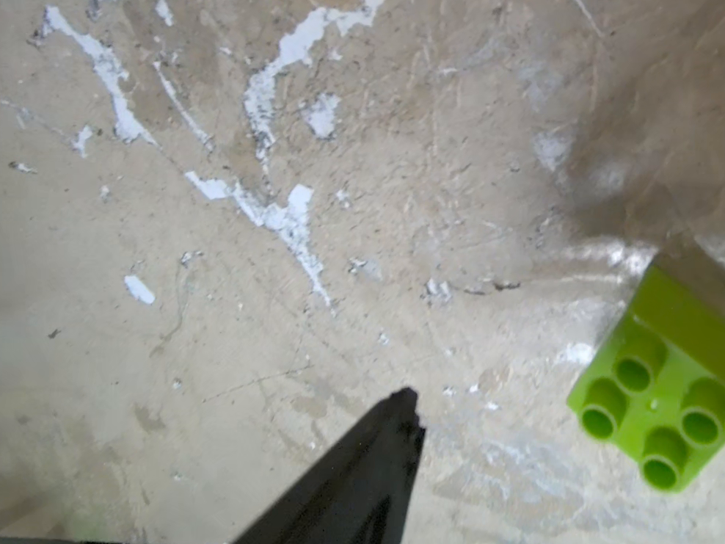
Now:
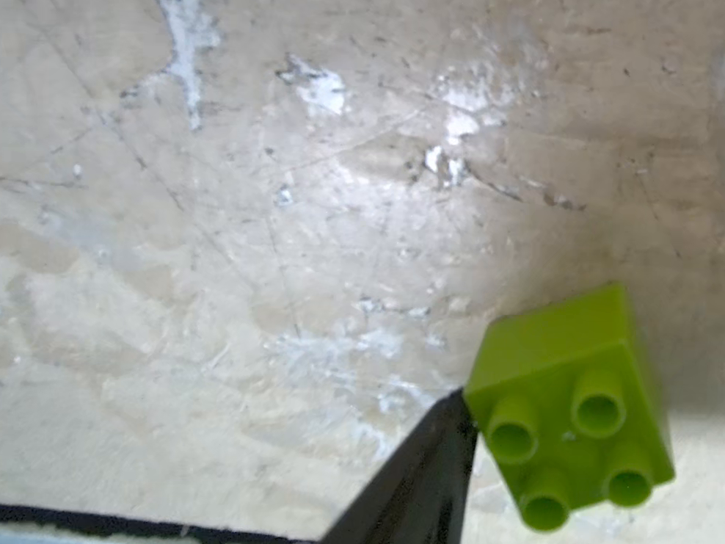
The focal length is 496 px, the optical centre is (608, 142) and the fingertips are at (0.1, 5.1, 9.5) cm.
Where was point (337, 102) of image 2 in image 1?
[378, 274]
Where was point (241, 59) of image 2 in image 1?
[334, 271]
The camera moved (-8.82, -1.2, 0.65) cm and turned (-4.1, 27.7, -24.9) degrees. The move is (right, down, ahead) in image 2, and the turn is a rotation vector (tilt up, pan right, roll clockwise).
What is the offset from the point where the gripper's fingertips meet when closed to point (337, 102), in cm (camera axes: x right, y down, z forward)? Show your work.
Match in image 1: (378, 274)
Lens distortion: small
With the camera's turn undone = (378, 274) rotated by (4.1, -27.7, 24.9) degrees = (-80, 62)
Disparity in x = -80 - 337 = -417 px
Pixels from centre = -80 - 608 = -688 px
Depth = (focal length · move right - pixels from centre · move ahead) / disparity = (496 · (-8.82) - (-688) · 0.65) / (-417) = (-4374.72 - (-447.2)) / (-417) = -3927.52 / (-417) = 9.4 cm
Right of the camera = (x - centre x) · depth / focal length = (337 - 608) · 9.4 / 496 = -5.1 cm
Down from the camera = (y - centre y) · depth / focal length = (102 - 142) · 9.4 / 496 = -0.8 cm
From the fingertips = (right, down, depth) - fingertips = (-5.1, -0.8, 9.4) - (0.1, 5.1, 9.5) = (-5.2, -5.9, -0.1) cm
Between the fingers? no
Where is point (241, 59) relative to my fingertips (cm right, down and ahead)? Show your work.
Match in image 1: (334, 271)
Lens distortion: small
With the camera's turn undone = (334, 271) rotated by (4.1, -27.7, 24.9) degrees = (-180, 25)
Disparity in x = -180 - 241 = -421 px
Pixels from centre = -180 - 608 = -788 px
Depth = (focal length · move right - pixels from centre · move ahead) / disparity = (496 · (-8.82) - (-788) · 0.65) / (-421) = (-4374.72 - (-512.2)) / (-421) = -3862.52 / (-421) = 9.2 cm
Right of the camera = (x - centre x) · depth / focal length = (241 - 608) · 9.2 / 496 = -6.8 cm
Down from the camera = (y - centre y) · depth / focal length = (59 - 142) · 9.2 / 496 = -1.5 cm
From the fingertips = (right, down, depth) - fingertips = (-6.8, -1.5, 9.2) - (0.1, 5.1, 9.5) = (-6.9, -6.6, -0.3) cm
Between the fingers? no
